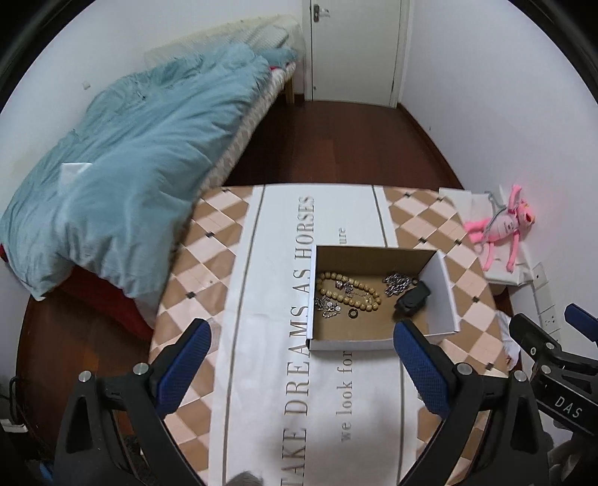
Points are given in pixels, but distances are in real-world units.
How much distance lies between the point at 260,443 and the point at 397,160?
1526mm

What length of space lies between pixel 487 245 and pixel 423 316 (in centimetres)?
67.2

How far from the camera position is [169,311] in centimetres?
31.0

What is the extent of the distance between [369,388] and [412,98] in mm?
2171

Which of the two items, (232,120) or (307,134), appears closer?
(232,120)

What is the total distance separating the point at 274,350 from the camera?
281mm

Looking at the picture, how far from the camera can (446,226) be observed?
0.393 meters

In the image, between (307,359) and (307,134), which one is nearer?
(307,359)

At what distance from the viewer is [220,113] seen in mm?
509

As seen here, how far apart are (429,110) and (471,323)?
1684 millimetres

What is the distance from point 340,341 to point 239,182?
1.128 meters

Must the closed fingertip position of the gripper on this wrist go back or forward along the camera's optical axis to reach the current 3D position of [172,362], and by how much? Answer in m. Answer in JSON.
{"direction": "back", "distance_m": 0.058}

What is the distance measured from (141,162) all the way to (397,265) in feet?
1.476

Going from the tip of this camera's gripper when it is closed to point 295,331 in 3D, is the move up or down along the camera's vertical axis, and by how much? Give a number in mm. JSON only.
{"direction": "down", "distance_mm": 68}

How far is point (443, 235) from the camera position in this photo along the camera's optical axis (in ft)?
1.250

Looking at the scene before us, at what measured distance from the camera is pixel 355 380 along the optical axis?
0.839ft

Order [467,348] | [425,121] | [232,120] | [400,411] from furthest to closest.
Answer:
[425,121], [232,120], [467,348], [400,411]

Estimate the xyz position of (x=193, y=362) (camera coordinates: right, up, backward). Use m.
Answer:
(-0.049, -0.049, -0.088)

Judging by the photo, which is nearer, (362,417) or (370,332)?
(362,417)

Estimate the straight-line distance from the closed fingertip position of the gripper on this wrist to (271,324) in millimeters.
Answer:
186

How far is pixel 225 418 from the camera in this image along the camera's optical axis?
8.94 inches

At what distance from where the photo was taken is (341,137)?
1.446 metres

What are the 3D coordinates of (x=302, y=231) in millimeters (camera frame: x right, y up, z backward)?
(3, 39, -392)

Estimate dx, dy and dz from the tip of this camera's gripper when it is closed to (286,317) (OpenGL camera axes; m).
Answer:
(-0.019, -0.053, -0.177)

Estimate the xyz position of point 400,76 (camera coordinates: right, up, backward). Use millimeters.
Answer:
(947, 1694, -1542)

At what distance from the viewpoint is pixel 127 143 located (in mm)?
323

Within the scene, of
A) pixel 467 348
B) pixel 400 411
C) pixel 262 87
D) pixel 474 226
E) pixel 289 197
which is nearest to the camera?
pixel 400 411
